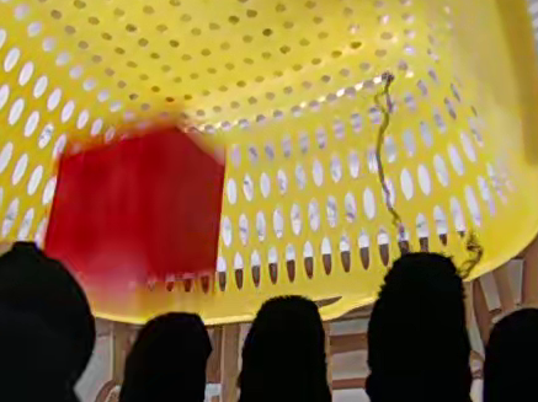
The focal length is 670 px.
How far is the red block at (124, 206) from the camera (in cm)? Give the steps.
Physical span ≈ 5.6 cm
Edges: (52, 200), (220, 215)
Apparent span = √((220 - 52)² + (215 - 200)²) = 169 px
Depth = focal length · physical span / apparent span = 670 · 5.6 / 169 = 22.2 cm
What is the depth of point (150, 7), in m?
0.200
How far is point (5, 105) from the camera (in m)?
0.206
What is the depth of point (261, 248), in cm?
24.2
